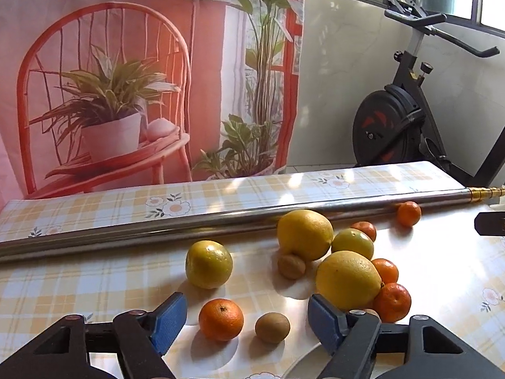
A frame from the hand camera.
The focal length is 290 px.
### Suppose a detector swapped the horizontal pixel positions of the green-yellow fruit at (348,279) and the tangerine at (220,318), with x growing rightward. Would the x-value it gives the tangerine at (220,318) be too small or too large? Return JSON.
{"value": "too large"}

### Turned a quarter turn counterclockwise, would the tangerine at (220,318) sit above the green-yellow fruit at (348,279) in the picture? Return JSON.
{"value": "no"}

